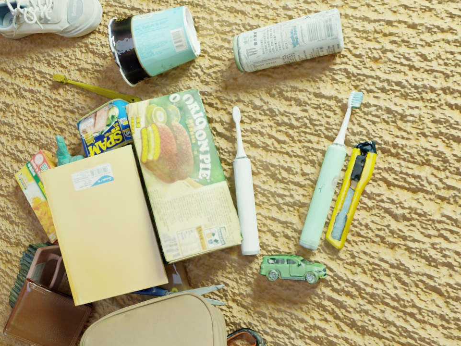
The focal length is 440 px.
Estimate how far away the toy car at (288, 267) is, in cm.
60.5
